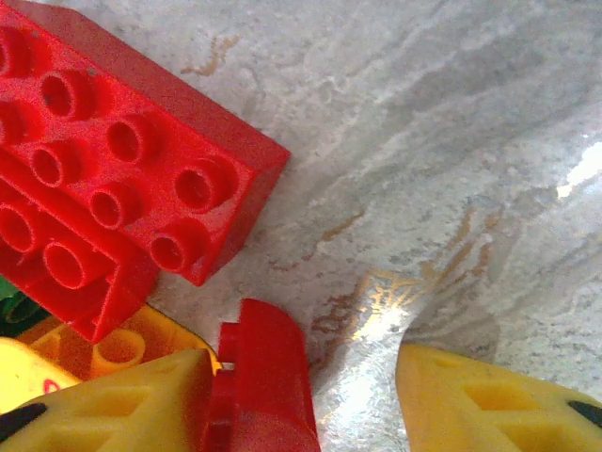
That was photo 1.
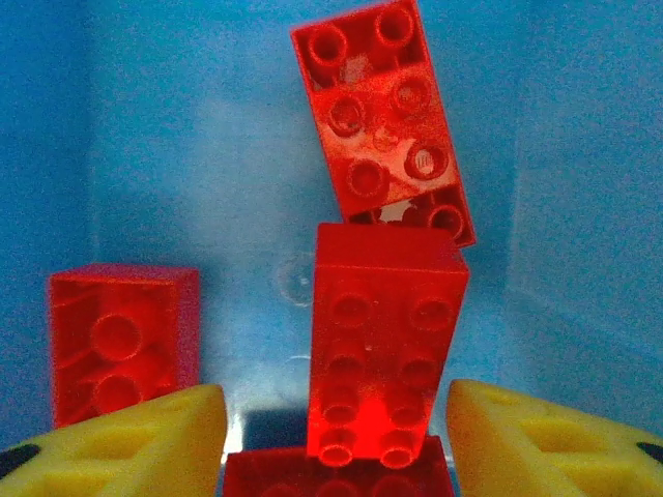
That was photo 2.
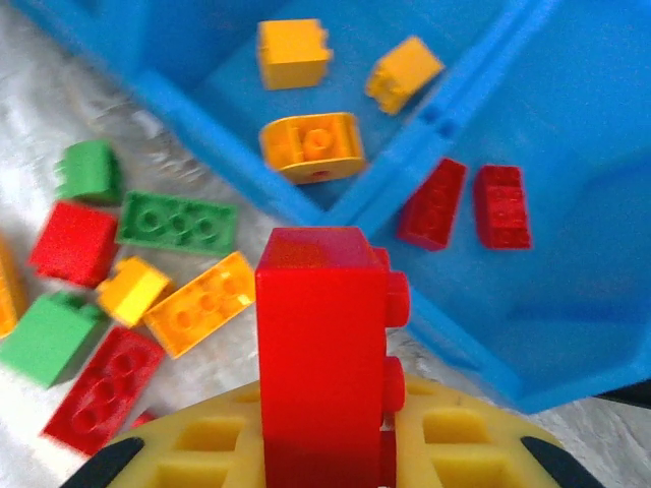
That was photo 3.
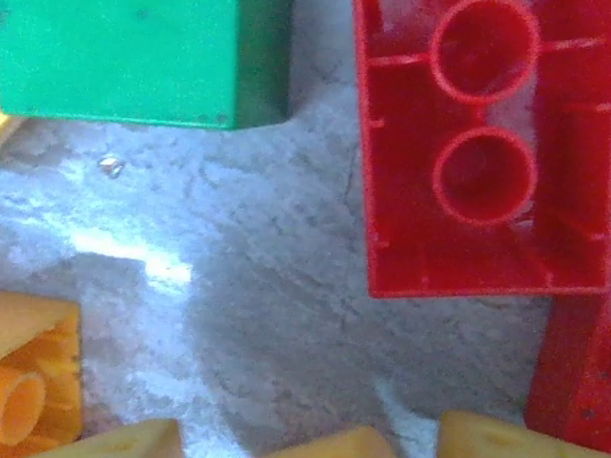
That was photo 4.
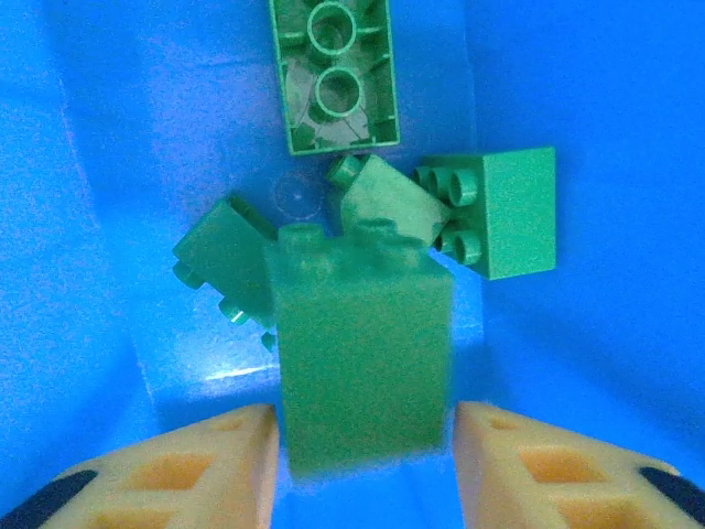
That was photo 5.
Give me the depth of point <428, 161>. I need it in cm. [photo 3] 18.0
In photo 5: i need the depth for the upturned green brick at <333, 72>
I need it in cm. 11.3
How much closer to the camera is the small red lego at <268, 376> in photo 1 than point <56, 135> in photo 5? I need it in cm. 4.4
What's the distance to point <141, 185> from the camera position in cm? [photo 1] 7.6
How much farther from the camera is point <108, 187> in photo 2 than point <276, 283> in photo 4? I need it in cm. 2.0
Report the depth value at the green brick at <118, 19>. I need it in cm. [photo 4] 6.0
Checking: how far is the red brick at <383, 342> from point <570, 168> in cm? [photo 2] 6.1
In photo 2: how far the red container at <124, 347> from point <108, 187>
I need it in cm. 4.8
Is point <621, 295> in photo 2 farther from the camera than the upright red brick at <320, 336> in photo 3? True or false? true
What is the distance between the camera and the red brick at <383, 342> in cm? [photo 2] 9.0
